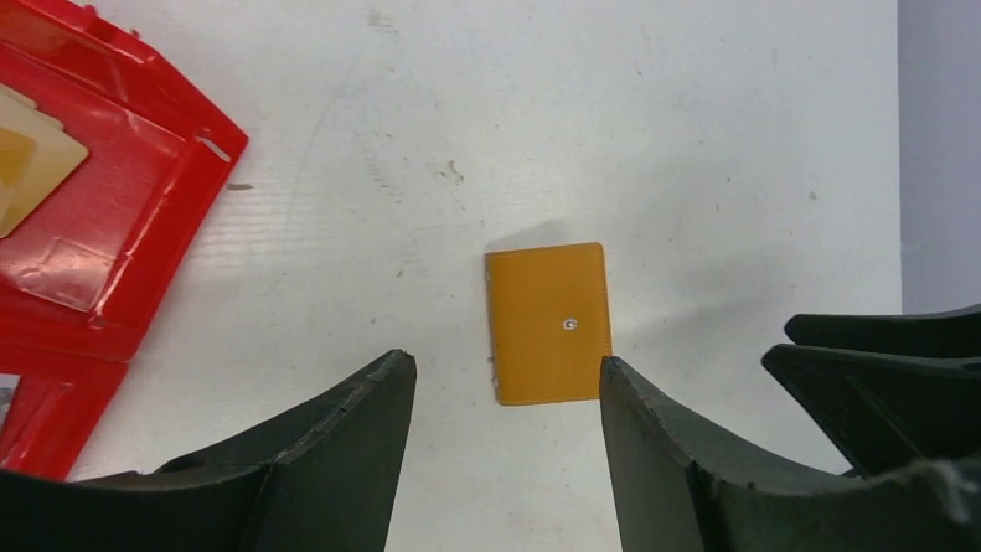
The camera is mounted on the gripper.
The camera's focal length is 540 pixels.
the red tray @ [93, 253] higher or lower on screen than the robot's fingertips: higher
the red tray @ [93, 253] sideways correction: left by 20 cm
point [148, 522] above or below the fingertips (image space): below
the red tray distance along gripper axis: 10 cm
